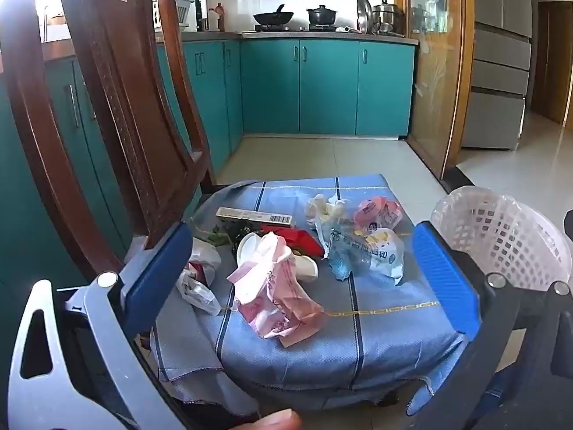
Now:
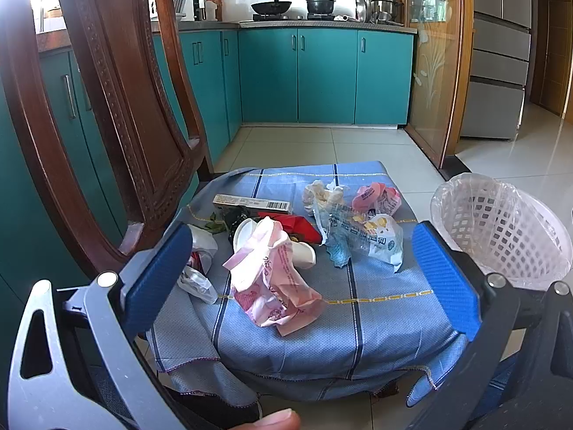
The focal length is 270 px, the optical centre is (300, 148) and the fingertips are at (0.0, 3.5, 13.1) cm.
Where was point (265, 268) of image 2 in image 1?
[269, 282]
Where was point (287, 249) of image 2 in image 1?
[290, 263]
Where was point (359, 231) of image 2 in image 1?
[360, 245]
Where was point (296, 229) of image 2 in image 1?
[298, 243]
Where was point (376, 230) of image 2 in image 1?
[377, 244]
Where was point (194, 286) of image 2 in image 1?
[198, 298]
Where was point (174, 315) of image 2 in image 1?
[178, 326]
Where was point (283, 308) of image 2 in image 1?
[286, 320]
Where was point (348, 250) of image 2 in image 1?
[349, 264]
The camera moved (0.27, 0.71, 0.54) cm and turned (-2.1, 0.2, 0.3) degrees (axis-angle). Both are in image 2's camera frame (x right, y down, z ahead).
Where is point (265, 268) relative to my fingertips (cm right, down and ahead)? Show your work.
In image 1: (269, 282)
Lens distortion: too large to triangulate
Estimated depth ≈ 23.3 cm
Right of the camera ≈ -3.2 cm
Down from the camera ≈ 11.2 cm
Offset = (right, down, depth) − fingertips = (-3.2, 11.2, 23.3) − (0.0, 3.5, 13.1) = (-3.2, 7.7, 10.2) cm
Between the fingers? no
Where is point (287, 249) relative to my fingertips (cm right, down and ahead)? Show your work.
In image 1: (290, 263)
Lens distortion: small
With the camera's turn undone = (290, 263) rotated by (2.1, -0.2, -0.3) degrees = (290, 252)
Shift in x = 290 − 287 = 3 px, too small to triangulate
Estimated depth ≈ 25.1 cm
Right of the camera ≈ -1.3 cm
Down from the camera ≈ 9.8 cm
Offset = (right, down, depth) − fingertips = (-1.3, 9.8, 25.1) − (0.0, 3.5, 13.1) = (-1.3, 6.3, 12.0) cm
Between the fingers? no
